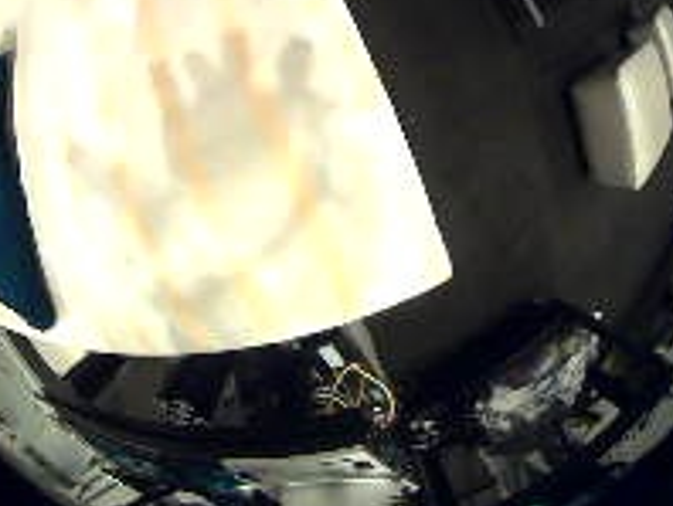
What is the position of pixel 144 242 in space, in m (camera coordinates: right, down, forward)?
(-0.147, 0.007, 0.178)

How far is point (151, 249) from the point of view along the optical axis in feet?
0.593

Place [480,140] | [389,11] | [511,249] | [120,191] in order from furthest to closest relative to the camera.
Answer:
[511,249], [480,140], [389,11], [120,191]

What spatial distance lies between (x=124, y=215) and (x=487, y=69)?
105.8 centimetres

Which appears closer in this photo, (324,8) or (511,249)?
(324,8)

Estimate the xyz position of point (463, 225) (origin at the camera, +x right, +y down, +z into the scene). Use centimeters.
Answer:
(45.6, -6.6, 90.4)

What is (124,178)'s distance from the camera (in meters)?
0.157

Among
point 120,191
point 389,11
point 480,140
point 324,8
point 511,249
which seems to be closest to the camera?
point 324,8

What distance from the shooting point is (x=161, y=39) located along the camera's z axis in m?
0.114

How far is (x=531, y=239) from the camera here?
973mm

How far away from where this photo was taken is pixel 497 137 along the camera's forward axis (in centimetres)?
78.0

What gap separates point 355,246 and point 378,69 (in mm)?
737

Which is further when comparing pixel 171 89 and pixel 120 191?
pixel 120 191

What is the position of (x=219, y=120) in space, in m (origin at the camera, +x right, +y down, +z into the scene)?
(-0.079, -0.081, 0.144)

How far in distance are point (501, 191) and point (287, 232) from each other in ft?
3.143

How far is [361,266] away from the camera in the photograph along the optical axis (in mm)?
192

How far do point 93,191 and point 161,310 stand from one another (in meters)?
0.113

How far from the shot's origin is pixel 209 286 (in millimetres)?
194

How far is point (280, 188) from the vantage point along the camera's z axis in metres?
0.165

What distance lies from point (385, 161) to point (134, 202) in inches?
7.47

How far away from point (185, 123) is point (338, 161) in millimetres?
110

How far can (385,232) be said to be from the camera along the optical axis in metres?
0.182

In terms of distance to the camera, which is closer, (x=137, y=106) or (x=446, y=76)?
(x=137, y=106)
